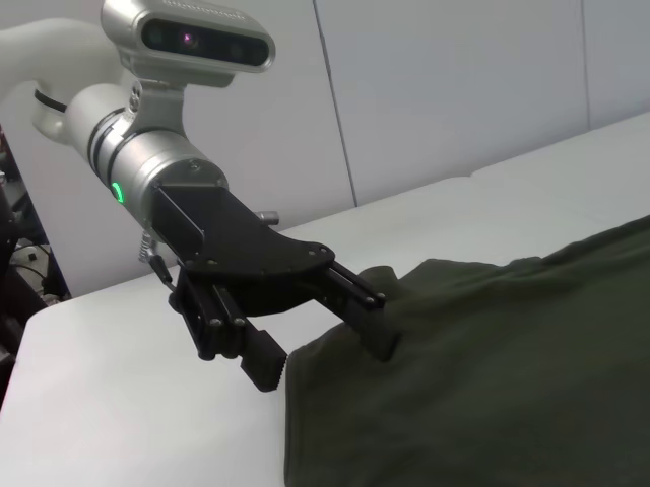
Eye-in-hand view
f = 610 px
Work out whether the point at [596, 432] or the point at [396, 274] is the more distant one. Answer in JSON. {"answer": "point at [396, 274]"}
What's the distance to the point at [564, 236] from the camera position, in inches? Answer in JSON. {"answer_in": 24.7}
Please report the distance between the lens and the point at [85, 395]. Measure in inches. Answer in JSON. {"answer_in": 21.5}
